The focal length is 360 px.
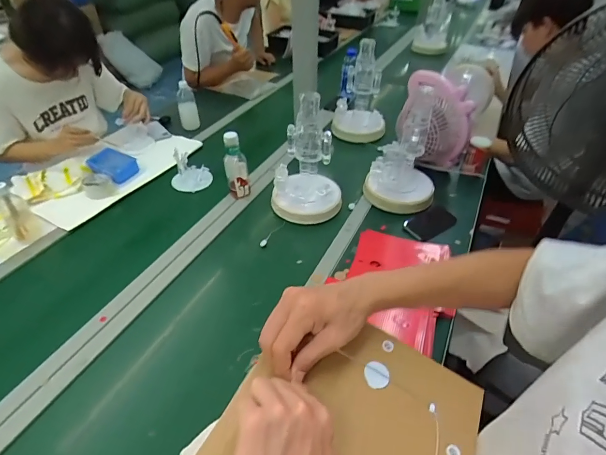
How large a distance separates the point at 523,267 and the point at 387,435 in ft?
0.730

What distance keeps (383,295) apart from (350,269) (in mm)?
542

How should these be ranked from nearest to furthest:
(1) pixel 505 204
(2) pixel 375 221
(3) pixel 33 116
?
(2) pixel 375 221 < (3) pixel 33 116 < (1) pixel 505 204

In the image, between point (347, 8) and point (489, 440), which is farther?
point (347, 8)

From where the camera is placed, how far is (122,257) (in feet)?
3.582

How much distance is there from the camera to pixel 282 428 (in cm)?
26.1

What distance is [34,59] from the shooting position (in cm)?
111.4

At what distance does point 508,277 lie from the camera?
38.7cm

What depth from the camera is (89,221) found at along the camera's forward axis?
1.048 meters

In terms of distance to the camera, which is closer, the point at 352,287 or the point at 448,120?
the point at 352,287

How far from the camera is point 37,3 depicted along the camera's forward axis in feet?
3.364

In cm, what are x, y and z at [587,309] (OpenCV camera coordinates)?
(24.5, 7.1, 31.1)

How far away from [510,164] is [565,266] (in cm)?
103.1

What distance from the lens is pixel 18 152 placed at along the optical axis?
126.8 cm

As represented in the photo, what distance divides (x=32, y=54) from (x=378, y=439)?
1.384 metres

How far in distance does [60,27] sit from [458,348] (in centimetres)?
144.6

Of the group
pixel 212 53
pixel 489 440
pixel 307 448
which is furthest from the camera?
pixel 212 53

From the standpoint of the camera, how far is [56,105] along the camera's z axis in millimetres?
1335

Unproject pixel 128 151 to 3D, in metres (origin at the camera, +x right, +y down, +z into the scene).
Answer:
(-0.642, -0.279, 1.328)

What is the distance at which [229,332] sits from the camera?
2.961 ft

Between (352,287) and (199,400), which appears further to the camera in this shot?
(199,400)

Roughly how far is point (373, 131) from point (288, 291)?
44.51 inches

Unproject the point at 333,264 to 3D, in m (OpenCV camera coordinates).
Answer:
(0.077, 0.093, 0.919)
